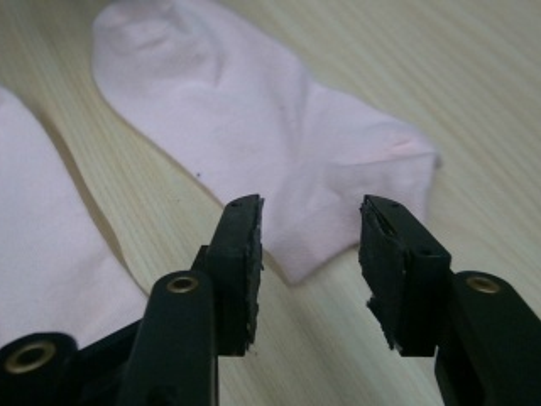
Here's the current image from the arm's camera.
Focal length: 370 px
- closer to viewer the point at (273, 317) vs the point at (518, 303): point at (518, 303)
- the point at (401, 378) or the point at (332, 92) nearer camera: point at (401, 378)
- range to the point at (286, 278) (inches): 5.9
- the point at (286, 244) z distance from camera (inches): 6.1
- measured depth of the point at (310, 386) (inches): 5.3
- direct distance the point at (401, 378)–the point at (310, 386) (inches): 1.4
